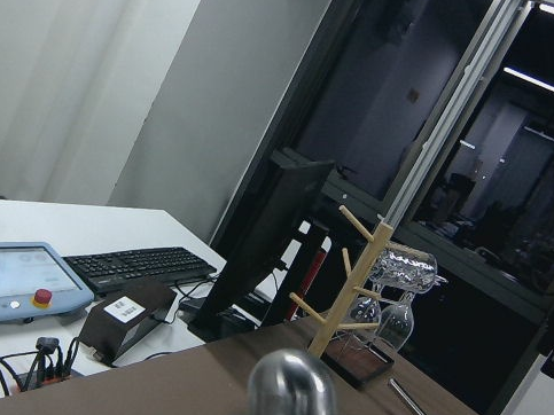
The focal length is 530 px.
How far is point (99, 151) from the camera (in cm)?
249.2
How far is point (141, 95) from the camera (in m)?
2.412
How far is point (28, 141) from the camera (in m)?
2.624
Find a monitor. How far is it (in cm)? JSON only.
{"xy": [289, 190], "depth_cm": 103.1}
